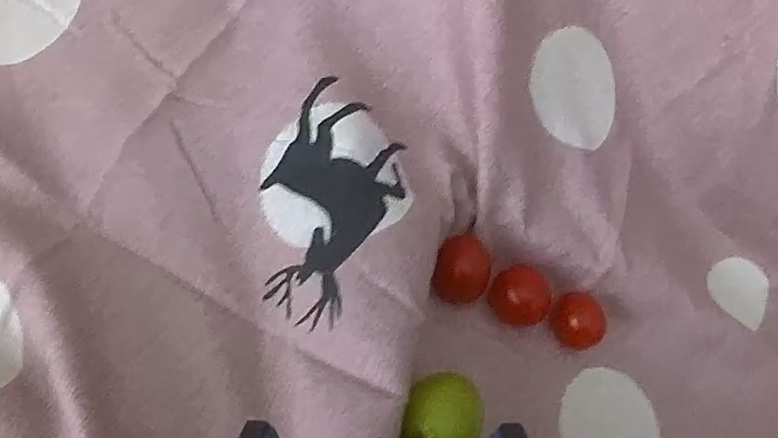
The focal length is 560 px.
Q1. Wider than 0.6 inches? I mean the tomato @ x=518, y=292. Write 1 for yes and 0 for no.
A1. 1

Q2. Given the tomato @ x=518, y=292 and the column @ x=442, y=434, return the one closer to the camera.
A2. The column is in front.

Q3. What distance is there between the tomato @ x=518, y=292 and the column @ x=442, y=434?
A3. I'd say 9 centimeters.

